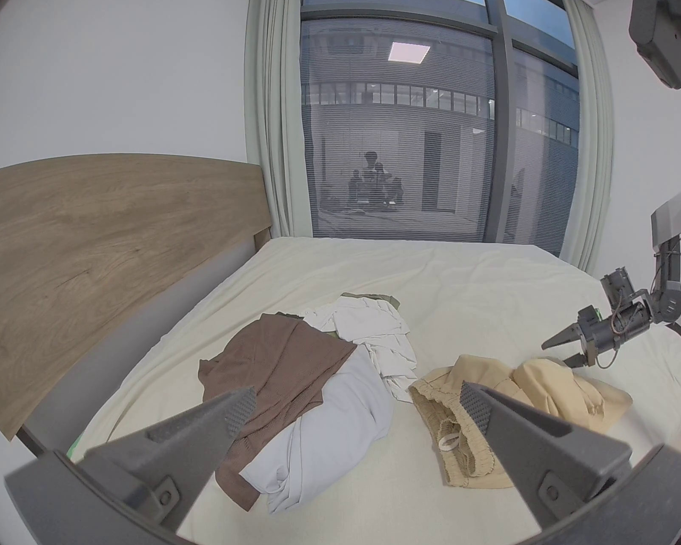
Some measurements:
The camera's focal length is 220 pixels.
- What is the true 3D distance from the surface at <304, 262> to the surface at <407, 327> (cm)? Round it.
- 58 centimetres
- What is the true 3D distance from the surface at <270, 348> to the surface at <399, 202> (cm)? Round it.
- 135 centimetres
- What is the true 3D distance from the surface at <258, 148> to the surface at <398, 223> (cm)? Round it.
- 105 centimetres
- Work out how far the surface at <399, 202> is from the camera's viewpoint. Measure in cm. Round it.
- 148 centimetres
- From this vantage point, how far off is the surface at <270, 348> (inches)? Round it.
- 17 inches
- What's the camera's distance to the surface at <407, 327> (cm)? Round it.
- 54 centimetres
